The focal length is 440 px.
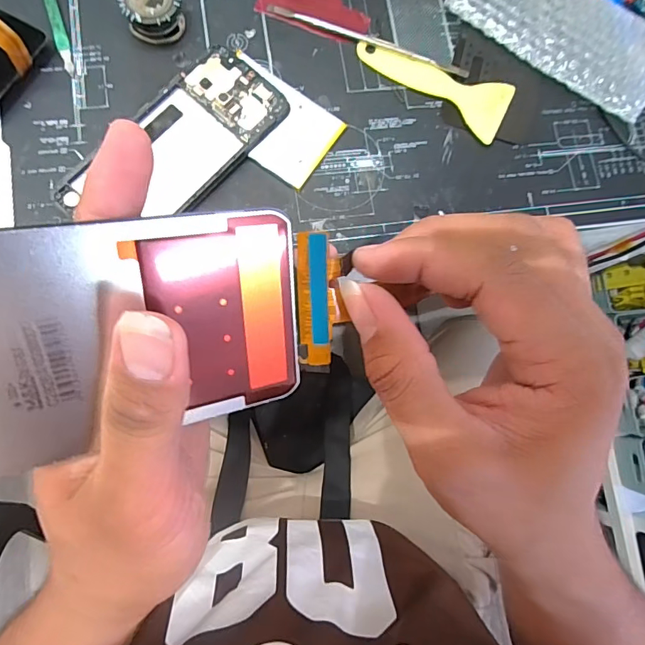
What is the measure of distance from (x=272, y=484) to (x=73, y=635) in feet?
1.053

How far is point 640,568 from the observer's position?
0.774m

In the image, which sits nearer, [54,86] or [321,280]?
[321,280]

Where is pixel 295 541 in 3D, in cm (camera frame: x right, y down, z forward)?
(-2.0, 16.3, 32.8)

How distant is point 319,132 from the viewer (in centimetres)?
32.2

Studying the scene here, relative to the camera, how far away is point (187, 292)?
0.463 ft

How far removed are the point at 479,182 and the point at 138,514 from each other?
1.024ft

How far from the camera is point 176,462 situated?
14.0cm

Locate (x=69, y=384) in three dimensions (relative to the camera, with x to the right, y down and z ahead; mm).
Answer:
(-76, 19, 133)

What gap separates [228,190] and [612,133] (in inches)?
12.00

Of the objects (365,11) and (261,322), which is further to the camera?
(365,11)

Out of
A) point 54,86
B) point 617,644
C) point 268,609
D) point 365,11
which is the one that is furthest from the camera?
point 365,11

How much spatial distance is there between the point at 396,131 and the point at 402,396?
0.254 meters

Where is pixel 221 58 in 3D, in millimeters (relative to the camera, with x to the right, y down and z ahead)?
(-72, -189, 314)

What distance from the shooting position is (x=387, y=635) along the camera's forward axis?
0.831 ft

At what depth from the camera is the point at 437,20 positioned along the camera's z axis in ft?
1.149

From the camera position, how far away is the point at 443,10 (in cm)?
35.0

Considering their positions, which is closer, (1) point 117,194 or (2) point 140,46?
(1) point 117,194

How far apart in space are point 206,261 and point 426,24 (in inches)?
12.71

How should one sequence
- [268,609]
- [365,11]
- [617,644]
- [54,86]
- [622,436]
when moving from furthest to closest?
[622,436] > [365,11] > [54,86] > [268,609] > [617,644]

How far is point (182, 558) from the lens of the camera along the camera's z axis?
14.7cm

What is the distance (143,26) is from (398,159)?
0.201m

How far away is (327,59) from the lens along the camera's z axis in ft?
1.100
